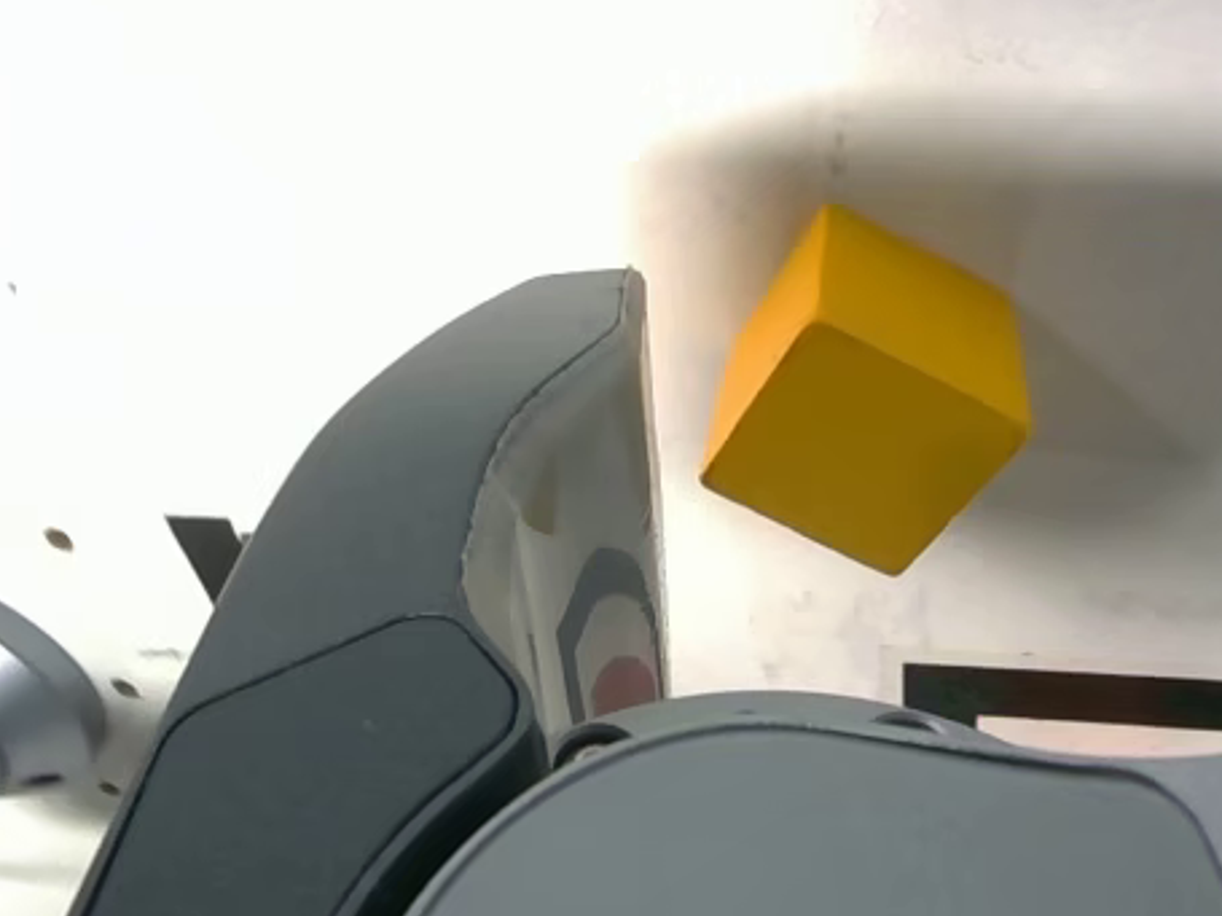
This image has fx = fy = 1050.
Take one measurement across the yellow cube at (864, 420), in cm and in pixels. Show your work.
Physical span ~ 5.5 cm
Edge pixels: (805, 536), (947, 262)
Span in pixels = sqrt((947 - 805)**2 + (536 - 262)**2) = 309 px
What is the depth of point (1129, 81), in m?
0.17
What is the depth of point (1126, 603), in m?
0.23
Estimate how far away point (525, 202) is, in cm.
20.2
